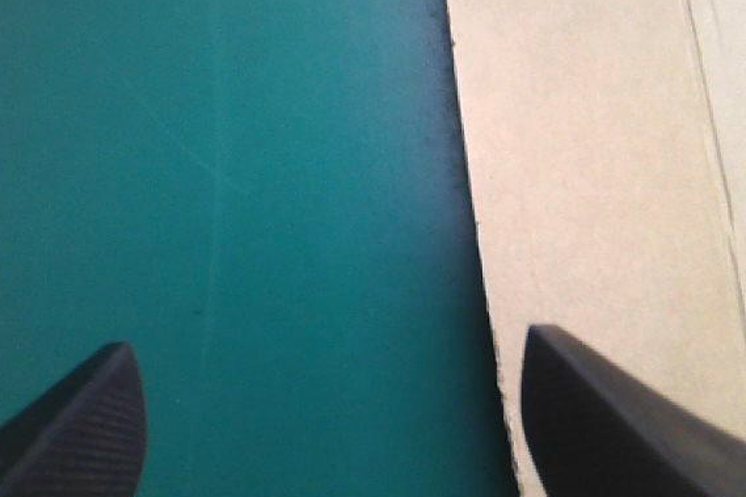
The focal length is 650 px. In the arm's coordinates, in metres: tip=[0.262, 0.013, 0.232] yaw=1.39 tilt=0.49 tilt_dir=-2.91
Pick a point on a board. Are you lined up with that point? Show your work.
Board: at (589, 192)
Spot straight below the gripper: (407, 312)
Offset right in the picture ≈ 0.077 m
Offset up in the picture ≈ 0.049 m
Picture right, in the arm's axes = (cos(yaw), sin(yaw)) = (cos(1.39), sin(1.39)) = (0.180, 0.984)
Picture up, in the arm's axes = (-sin(yaw), cos(yaw)) = (-0.984, 0.180)
Move = offset right × picture right + offset up × picture up = 0.077 × (0.180, 0.984) + 0.049 × (-0.984, 0.180) = (-0.034, 0.085) m
Goal = tip + move = (0.262, 0.013) + (-0.034, 0.085) = (0.228, 0.098) m
Length of the move = √((-0.034)² + 0.085²) = 0.092 m
Lined up (within 0.02 m)? 0.092 ≥ 0.02, so no
